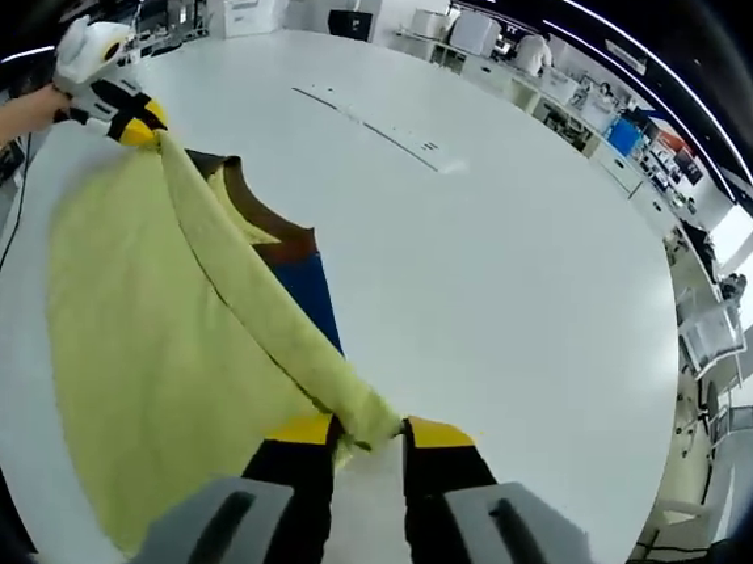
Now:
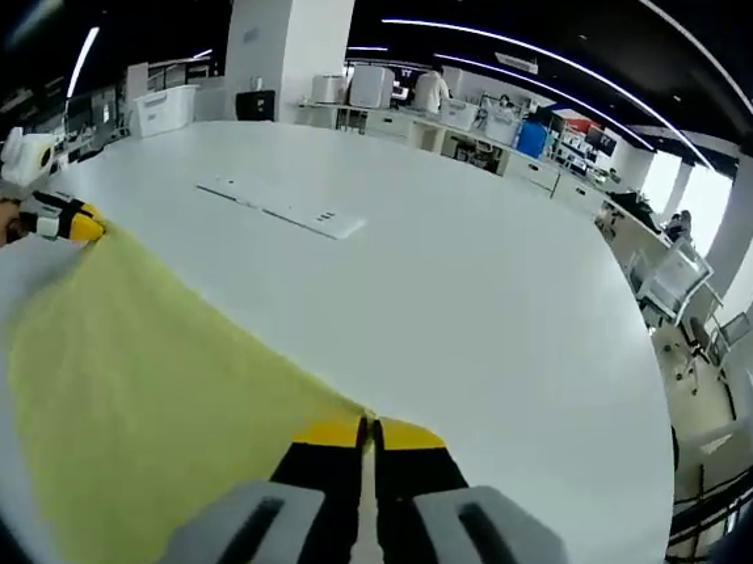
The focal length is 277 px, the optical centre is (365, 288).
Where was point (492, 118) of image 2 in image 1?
[590, 102]
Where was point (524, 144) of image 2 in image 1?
[615, 138]
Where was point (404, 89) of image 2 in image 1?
[506, 45]
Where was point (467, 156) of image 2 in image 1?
[556, 128]
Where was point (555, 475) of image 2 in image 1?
[572, 461]
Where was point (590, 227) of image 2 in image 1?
[657, 243]
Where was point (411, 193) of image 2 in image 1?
[509, 149]
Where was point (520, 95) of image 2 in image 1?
[621, 88]
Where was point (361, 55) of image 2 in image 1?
[467, 0]
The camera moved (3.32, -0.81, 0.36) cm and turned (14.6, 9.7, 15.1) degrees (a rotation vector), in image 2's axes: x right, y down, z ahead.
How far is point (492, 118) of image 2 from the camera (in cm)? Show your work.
In image 1: (590, 102)
Lens distortion: too large to triangulate
Estimated depth ≈ 163.7 cm
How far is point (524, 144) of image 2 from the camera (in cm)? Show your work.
In image 1: (615, 138)
Lens distortion: too large to triangulate
Estimated depth ≈ 161.7 cm
